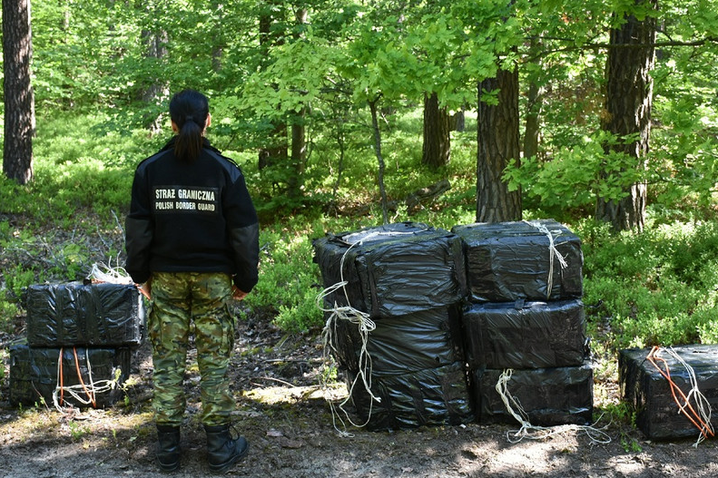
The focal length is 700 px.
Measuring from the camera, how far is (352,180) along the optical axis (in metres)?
15.3

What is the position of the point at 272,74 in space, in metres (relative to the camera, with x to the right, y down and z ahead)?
(-0.92, -1.76, 7.60)

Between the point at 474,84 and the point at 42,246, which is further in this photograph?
the point at 42,246

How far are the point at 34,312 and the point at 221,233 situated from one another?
2100mm

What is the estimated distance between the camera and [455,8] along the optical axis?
7105 mm

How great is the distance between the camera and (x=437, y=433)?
4.99m

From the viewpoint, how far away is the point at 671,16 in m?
7.99

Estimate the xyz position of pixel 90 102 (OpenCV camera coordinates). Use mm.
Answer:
(-9728, -4925, 25906)

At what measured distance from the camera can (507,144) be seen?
8907mm

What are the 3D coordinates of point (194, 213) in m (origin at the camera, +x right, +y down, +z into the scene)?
(-1.02, -0.16, 4.40)

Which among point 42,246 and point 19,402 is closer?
point 19,402

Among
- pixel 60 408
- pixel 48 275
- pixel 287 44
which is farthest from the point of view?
pixel 48 275

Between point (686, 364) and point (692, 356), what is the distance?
225 millimetres

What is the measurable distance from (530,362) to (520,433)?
0.51 metres

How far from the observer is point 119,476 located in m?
4.49

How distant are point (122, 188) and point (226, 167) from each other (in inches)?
415

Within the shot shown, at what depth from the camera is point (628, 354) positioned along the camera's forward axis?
17.3 feet

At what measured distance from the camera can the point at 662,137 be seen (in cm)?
1123

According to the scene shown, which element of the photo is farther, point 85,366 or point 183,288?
point 85,366

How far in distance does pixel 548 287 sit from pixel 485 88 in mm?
4421

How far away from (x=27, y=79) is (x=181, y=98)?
11622mm

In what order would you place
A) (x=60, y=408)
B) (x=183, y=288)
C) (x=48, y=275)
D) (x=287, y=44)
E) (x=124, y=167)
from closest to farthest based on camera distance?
1. (x=183, y=288)
2. (x=60, y=408)
3. (x=287, y=44)
4. (x=48, y=275)
5. (x=124, y=167)

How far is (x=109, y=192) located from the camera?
13451 mm
